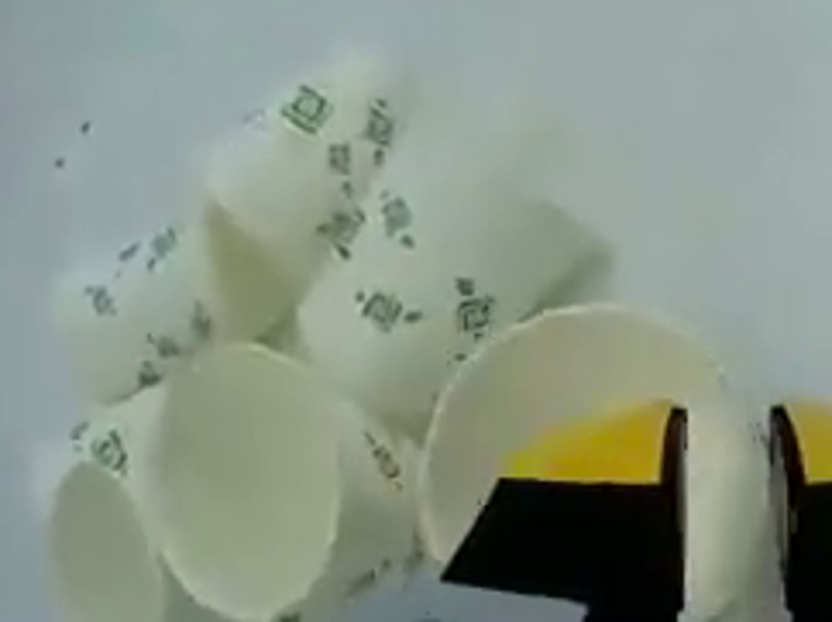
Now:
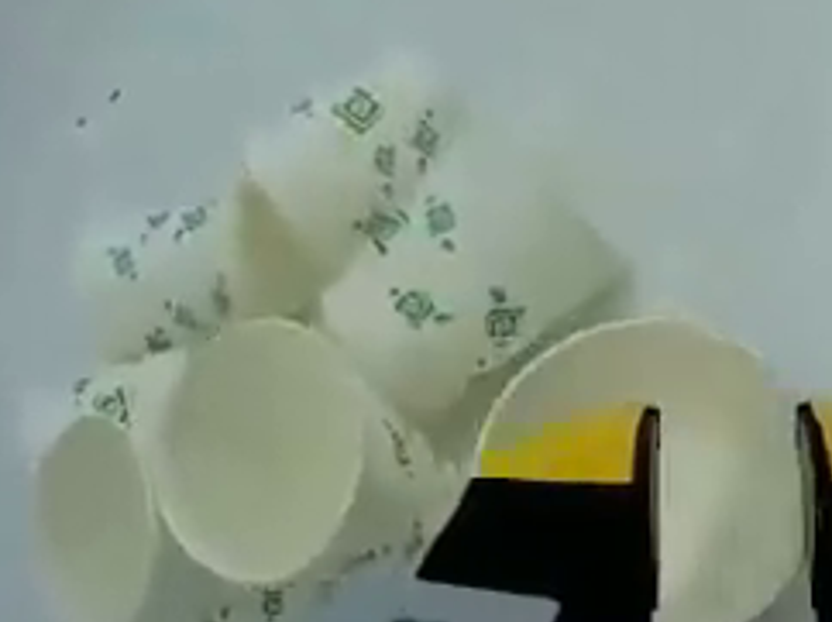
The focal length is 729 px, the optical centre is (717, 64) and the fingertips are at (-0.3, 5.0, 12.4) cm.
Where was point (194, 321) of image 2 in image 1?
[177, 350]
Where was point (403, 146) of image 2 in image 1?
[358, 140]
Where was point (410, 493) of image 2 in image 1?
[401, 505]
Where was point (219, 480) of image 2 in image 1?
[206, 514]
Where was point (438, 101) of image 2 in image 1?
[389, 89]
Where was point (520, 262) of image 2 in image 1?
[483, 250]
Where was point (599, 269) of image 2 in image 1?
[569, 249]
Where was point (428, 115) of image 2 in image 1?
[379, 104]
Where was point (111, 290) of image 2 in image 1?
[94, 329]
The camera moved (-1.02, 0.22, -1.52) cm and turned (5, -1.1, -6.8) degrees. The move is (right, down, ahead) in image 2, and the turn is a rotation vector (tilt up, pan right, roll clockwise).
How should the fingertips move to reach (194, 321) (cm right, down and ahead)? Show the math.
Match in image 1: (177, 350)
Lens distortion: too large to triangulate
Depth by eye ≈ 20.2 cm
Right of the camera ≈ -19.0 cm
Down from the camera ≈ 9.4 cm
From the fingertips = (right, down, depth) - fingertips = (-19.0, 9.4, 20.2) - (-0.3, 5.0, 12.4) = (-18.7, 4.4, 7.8) cm
If I closed now, would that point be between the fingertips? no
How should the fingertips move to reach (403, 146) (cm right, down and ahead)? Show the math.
Match in image 1: (358, 140)
Lens distortion: too large to triangulate
Depth by eye ≈ 24.4 cm
Right of the camera ≈ -11.3 cm
Down from the camera ≈ 2.9 cm
From the fingertips = (right, down, depth) - fingertips = (-11.3, 2.9, 24.4) - (-0.3, 5.0, 12.4) = (-11.0, -2.1, 12.0) cm
If I closed now, would that point be between the fingertips? no
